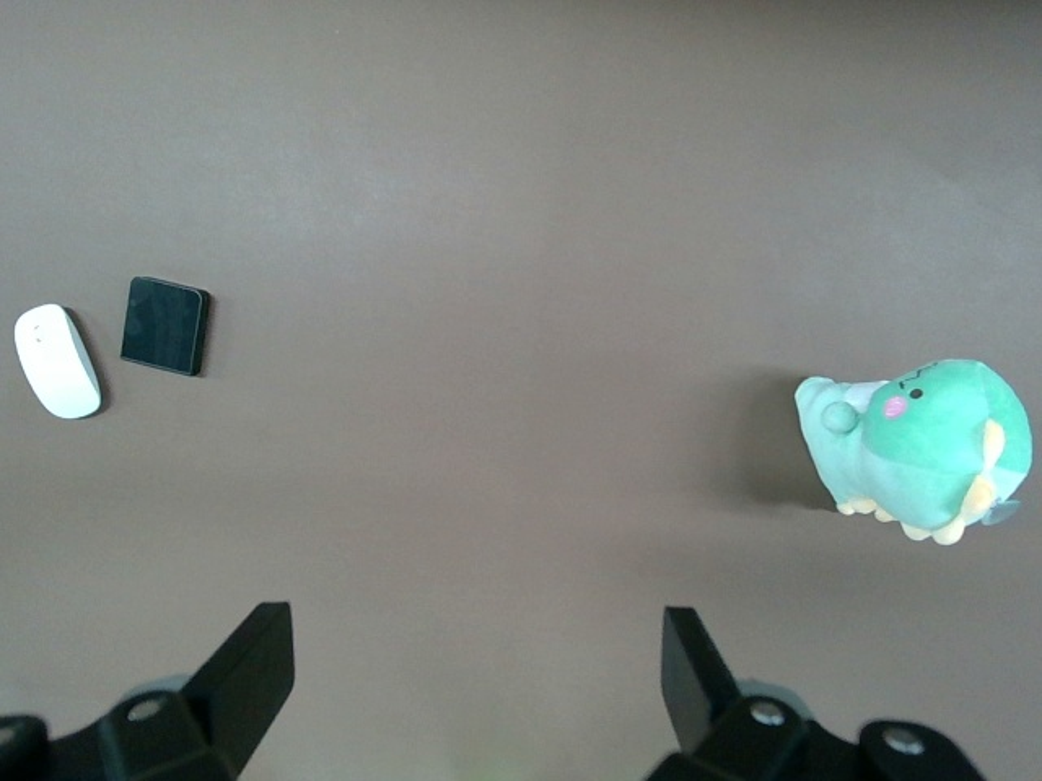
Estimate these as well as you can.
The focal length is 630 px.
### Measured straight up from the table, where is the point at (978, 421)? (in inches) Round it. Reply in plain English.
Its height is 7 in.

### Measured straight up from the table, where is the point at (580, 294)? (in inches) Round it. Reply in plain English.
It's 0 in up.

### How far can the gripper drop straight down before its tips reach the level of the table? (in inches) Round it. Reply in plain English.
The drop is 18 in.

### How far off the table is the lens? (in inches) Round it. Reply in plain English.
The camera is at 24 in.

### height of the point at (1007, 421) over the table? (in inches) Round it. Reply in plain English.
It's 7 in up.

